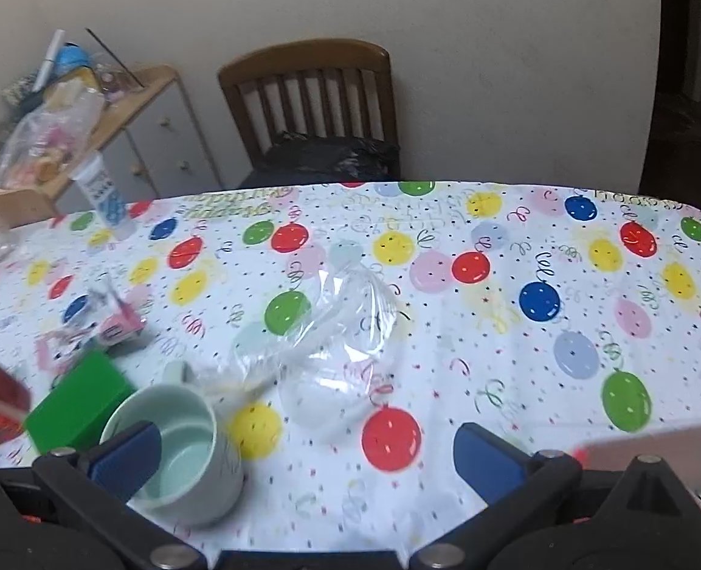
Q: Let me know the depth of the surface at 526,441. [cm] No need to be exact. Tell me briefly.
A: Looking through the camera, the surface at 526,441 is about 29 cm away.
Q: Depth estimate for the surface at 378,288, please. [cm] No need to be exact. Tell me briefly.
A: Relative to the camera, the surface at 378,288 sits at a depth of 41 cm.
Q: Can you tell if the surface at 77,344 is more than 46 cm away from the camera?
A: Nope.
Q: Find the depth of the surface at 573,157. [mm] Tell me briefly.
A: The z-distance from the camera to the surface at 573,157 is 1131 mm.
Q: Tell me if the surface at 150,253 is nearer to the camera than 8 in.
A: Nope.
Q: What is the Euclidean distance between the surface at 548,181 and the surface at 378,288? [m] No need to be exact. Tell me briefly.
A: Measured in 3D, the distance from the surface at 548,181 to the surface at 378,288 is 1.00 m.
